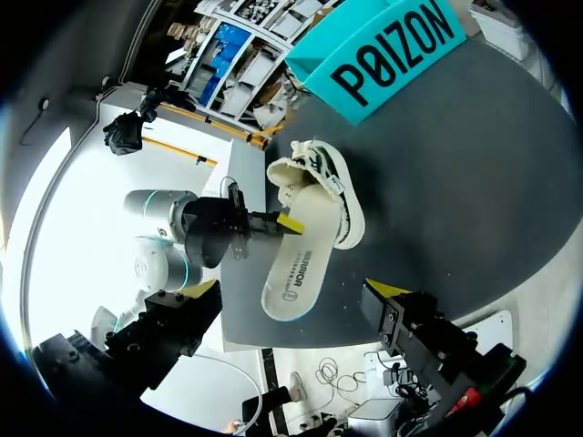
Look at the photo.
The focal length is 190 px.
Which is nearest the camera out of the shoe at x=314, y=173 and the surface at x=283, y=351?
the shoe at x=314, y=173
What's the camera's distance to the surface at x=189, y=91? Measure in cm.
191.7 centimeters
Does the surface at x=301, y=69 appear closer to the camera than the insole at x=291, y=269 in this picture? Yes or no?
no
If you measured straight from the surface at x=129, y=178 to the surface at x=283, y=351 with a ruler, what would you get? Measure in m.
2.154 meters
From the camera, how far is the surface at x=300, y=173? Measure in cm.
33.6 centimeters
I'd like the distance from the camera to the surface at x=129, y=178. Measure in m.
1.318 meters
